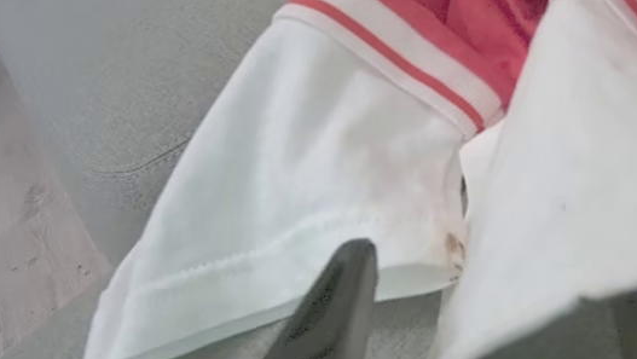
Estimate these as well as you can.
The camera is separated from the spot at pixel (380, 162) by 15.0 centimeters.
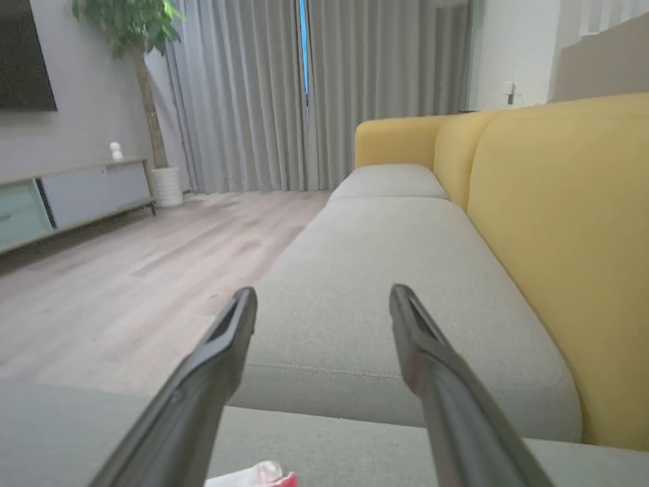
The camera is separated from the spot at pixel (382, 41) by 312.2 centimeters.
